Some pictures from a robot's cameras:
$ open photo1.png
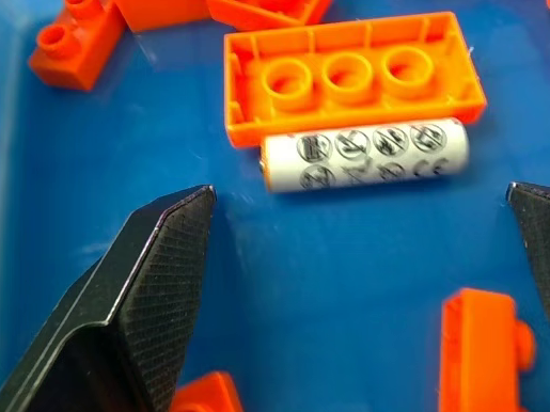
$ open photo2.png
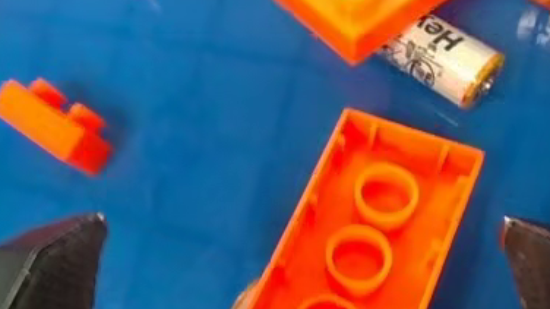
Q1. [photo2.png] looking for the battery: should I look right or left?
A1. right

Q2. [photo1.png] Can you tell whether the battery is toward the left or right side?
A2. right

